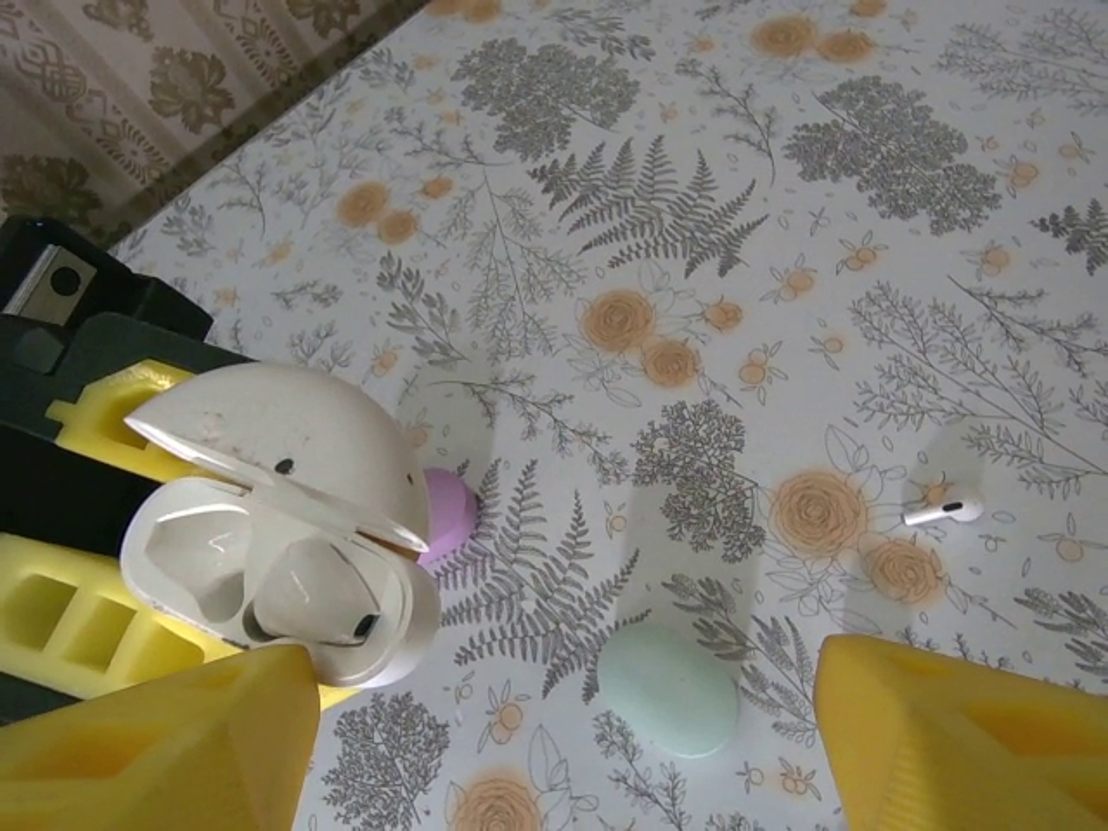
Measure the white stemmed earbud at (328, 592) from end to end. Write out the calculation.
Real span: about 1.7 cm
Opposite edges: (260, 586), (375, 597)
Apparent span = sqrt((375 - 260)^2 + (597 - 586)^2) = 116 px
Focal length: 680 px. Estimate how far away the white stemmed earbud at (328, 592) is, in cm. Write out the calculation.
Depth = focal length * real span / apparent span = 680 * 1.7 / 116 = 10.0 cm
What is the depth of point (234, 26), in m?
0.555
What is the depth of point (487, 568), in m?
0.333
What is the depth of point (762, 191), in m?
0.394
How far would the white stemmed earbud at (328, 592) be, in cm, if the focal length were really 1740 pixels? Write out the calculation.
Depth = focal length * real span / apparent span = 1740 * 1.7 / 116 = 25.5 cm
